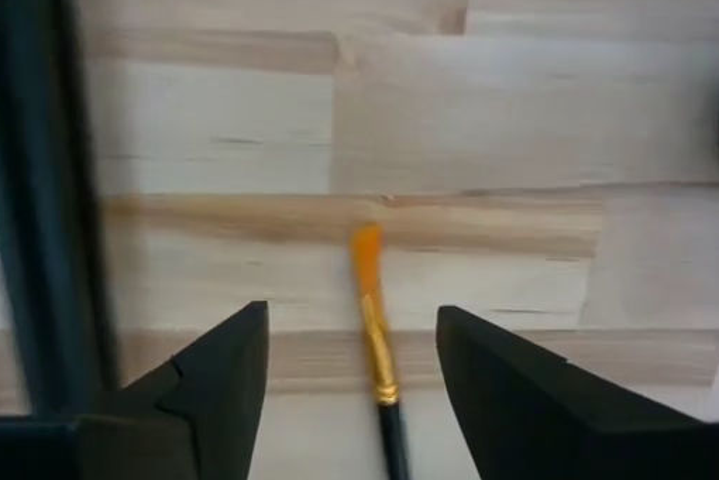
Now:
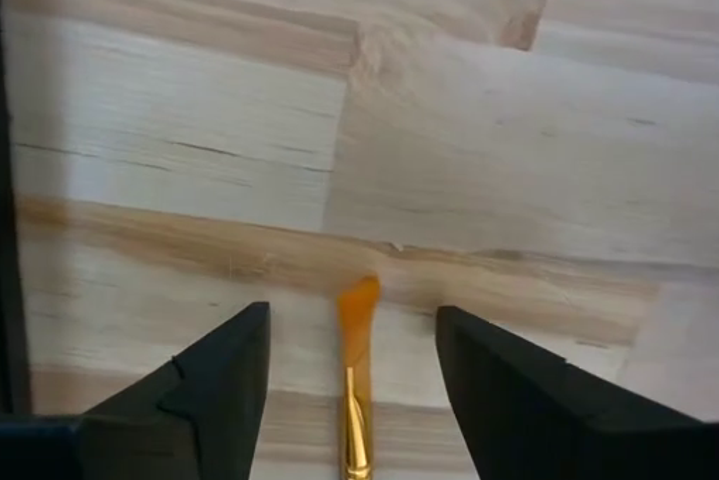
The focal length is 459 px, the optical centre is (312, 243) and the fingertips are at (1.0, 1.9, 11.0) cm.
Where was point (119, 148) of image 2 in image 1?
[173, 150]
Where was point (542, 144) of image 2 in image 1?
[487, 104]
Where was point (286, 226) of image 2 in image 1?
[303, 192]
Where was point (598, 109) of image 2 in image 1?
[524, 70]
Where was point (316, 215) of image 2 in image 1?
[324, 180]
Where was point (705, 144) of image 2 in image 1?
[612, 86]
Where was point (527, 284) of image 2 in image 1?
[498, 215]
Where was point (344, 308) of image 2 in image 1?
[356, 253]
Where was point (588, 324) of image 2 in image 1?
[554, 241]
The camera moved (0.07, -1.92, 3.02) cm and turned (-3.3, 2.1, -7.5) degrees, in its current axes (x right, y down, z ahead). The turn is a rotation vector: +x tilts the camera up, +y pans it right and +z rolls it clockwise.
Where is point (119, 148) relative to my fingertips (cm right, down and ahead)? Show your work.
In image 1: (173, 150)
Lens distortion: small
Without the rotation = (173, 150) rotated by (3.3, -2.1, 7.5) degrees = (168, 102)
Disparity in x = 168 - 119 = 49 px
Pixels from centre = 168 - 312 = -144 px
Depth = (focal length · move right - pixels from centre · move ahead) / disparity = (459 · 0.07 - (-144) · 3.02) / 49 = (32.13 - (-434.88)) / 49 = 467.01 / 49 = 9.5 cm
Right of the camera = (x - centre x) · depth / focal length = (119 - 312) · 9.5 / 459 = -4.0 cm
Down from the camera = (y - centre y) · depth / focal length = (148 - 243) · 9.5 / 459 = -2.0 cm
Offset = (right, down, depth) - fingertips = (-4.0, -2.0, 9.5) - (1.0, 1.9, 11.0) = (-5.0, -3.9, -1.5) cm
Is that point where the fingertips would close? no
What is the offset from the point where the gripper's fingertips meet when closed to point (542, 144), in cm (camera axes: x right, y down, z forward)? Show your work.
In image 1: (487, 104)
Lens distortion: small
Without the rotation = (487, 104) rotated by (3.3, -2.1, 7.5) degrees = (489, 100)
Disparity in x = 489 - 542 = -53 px
Pixels from centre = 489 - 312 = 177 px
Depth = (focal length · move right - pixels from centre · move ahead) / disparity = (459 · 0.07 - 177 · 3.02) / (-53) = (32.13 - 534.54) / (-53) = -502.41 / (-53) = 9.5 cm
Right of the camera = (x - centre x) · depth / focal length = (542 - 312) · 9.5 / 459 = 4.8 cm
Down from the camera = (y - centre y) · depth / focal length = (144 - 243) · 9.5 / 459 = -2.0 cm
Offset = (right, down, depth) - fingertips = (4.8, -2.0, 9.5) - (1.0, 1.9, 11.0) = (3.8, -3.9, -1.5) cm
Is that point where the fingertips would close? no
